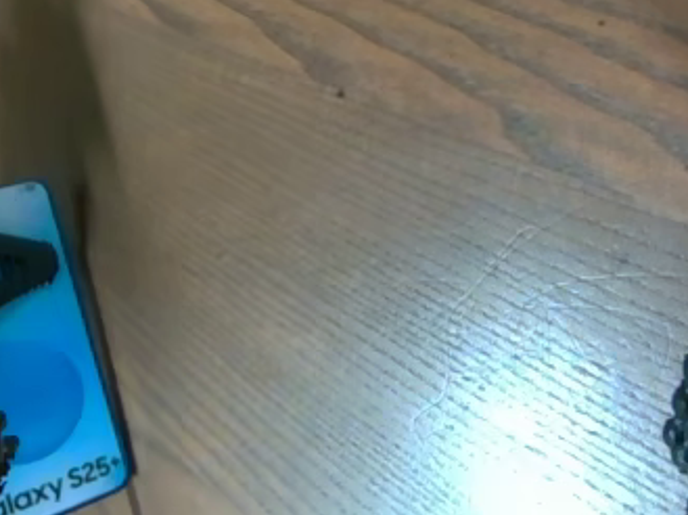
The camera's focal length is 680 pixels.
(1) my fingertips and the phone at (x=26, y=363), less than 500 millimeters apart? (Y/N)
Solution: Y
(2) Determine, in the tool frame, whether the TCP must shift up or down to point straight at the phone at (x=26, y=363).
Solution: down
